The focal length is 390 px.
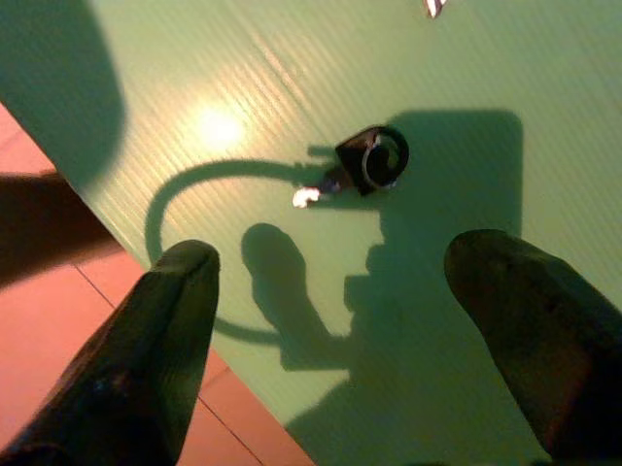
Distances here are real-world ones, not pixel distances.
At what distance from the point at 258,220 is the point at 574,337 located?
99 millimetres

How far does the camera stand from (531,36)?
0.405ft

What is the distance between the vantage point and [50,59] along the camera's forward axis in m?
0.126

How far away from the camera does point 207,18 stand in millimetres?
125

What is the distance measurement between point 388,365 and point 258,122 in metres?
0.100

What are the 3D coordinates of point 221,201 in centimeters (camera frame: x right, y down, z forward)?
(-3.1, -1.0, 13.6)

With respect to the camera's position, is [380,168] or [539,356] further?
[380,168]

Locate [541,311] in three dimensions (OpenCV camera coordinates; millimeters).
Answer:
(40, 14, 68)

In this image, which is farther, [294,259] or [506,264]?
[294,259]

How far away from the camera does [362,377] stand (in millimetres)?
148

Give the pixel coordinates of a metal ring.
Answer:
(374,160)

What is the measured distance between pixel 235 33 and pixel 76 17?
5.1 cm

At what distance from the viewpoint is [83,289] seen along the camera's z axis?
691 mm

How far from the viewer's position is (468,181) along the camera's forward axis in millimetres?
133

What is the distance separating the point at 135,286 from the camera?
7.5 centimetres

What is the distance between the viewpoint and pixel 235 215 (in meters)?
0.137

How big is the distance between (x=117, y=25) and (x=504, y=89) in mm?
127

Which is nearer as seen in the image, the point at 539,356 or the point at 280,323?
the point at 539,356
